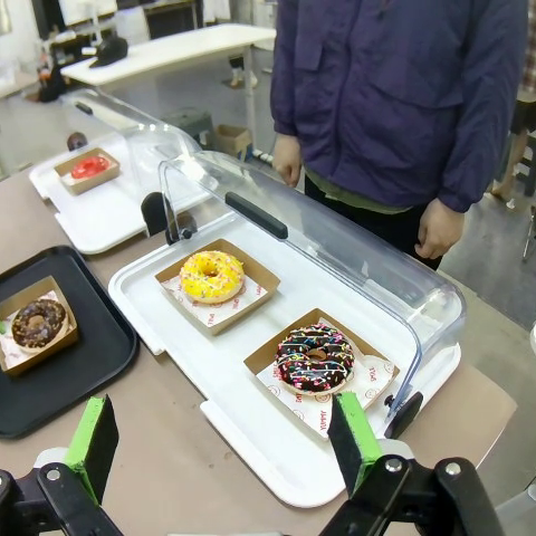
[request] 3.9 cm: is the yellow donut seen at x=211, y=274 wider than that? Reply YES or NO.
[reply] YES
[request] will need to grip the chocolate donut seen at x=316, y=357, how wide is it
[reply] 9.1 cm
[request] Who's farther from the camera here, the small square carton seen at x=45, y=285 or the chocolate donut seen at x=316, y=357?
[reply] the small square carton
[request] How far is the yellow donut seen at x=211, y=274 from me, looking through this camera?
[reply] 59.9 cm
